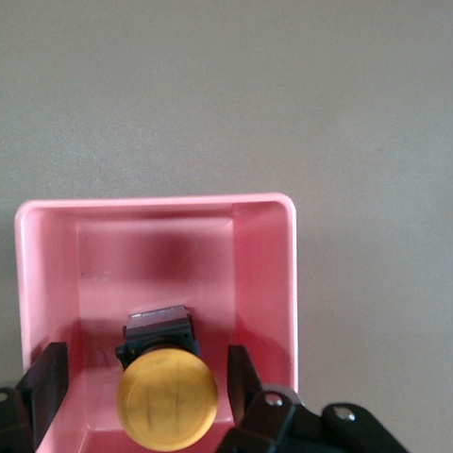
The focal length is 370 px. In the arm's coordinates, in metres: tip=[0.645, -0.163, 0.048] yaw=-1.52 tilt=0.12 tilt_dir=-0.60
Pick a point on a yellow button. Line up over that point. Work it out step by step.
Yellow button: at (167, 396)
Spot straight below the gripper: (150, 360)
Gap right in the picture ≈ 0.006 m
Gap up in the picture ≈ -0.001 m
Picture right, in the arm's axes = (cos(yaw), sin(yaw)) = (cos(-1.52), sin(-1.52)) = (0.051, -0.999)
Picture up, in the arm's axes = (-sin(yaw), cos(yaw)) = (0.999, 0.051)
Move = gap right × picture right + gap up × picture up = 0.006 × (0.051, -0.999) + (-0.001) × (0.999, 0.051) = (-0.001, -0.006) m
New position = tip + move = (0.645, -0.163) + (-0.001, -0.006) = (0.644, -0.169) m
Distance to move = √((-0.001)² + (-0.006)²) = 0.006 m
Lined up already (within 0.02 m)? 0.006 < 0.02, so yes
